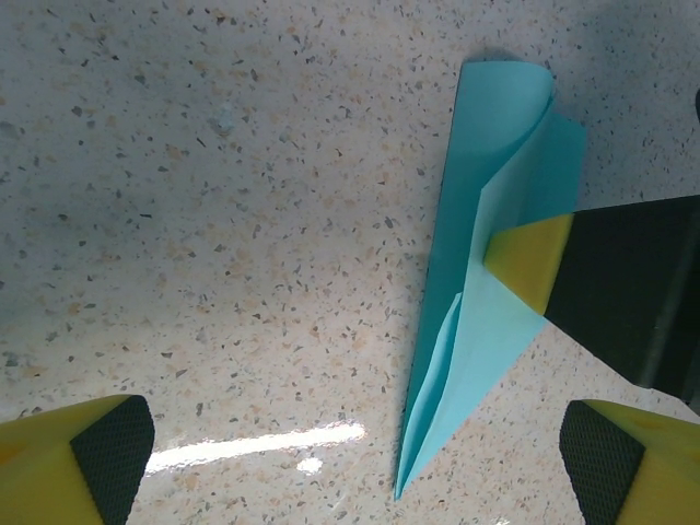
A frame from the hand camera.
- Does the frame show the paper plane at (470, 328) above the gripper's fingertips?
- yes
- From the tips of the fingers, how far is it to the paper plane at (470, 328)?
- 11.0 centimeters
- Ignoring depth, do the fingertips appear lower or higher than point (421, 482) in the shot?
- higher
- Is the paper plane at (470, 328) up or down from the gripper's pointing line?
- down
